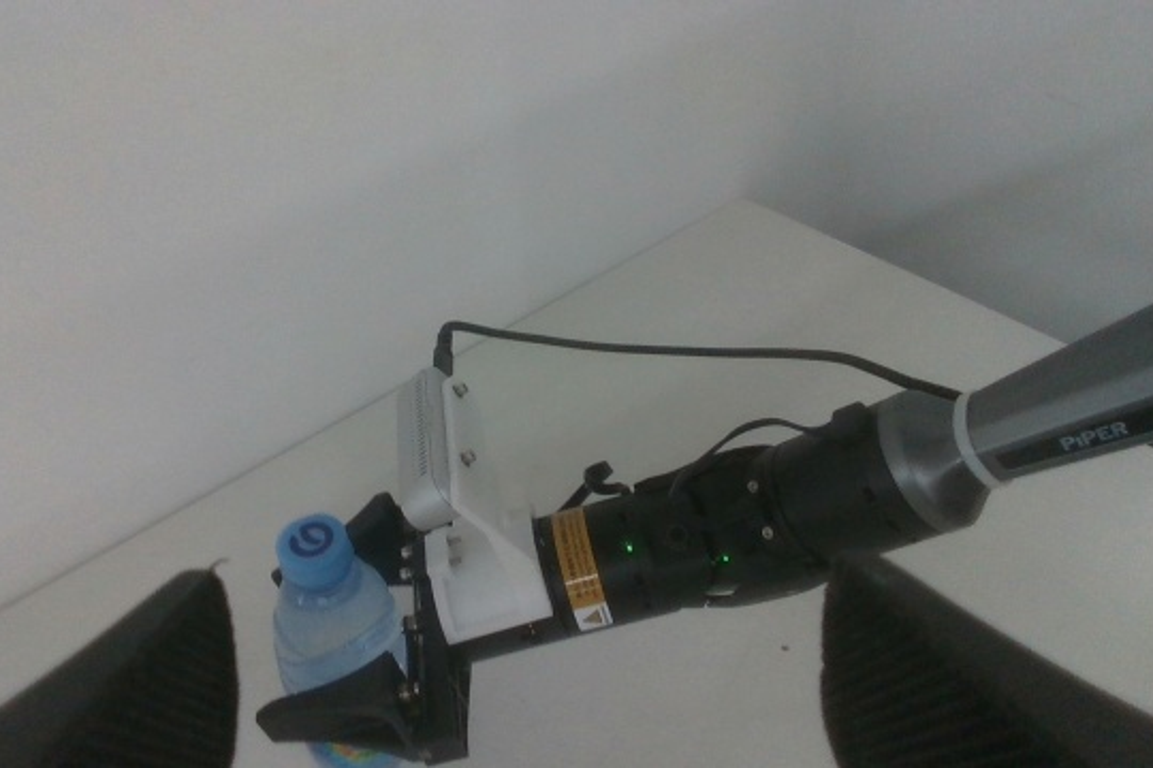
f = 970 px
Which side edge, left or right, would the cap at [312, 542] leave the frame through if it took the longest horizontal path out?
right
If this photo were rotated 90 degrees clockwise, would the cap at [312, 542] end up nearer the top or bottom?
top
